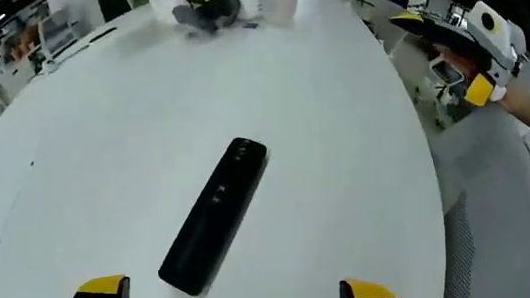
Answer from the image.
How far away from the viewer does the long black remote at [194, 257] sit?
About 0.153 metres
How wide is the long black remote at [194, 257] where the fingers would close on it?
About 0.041 metres
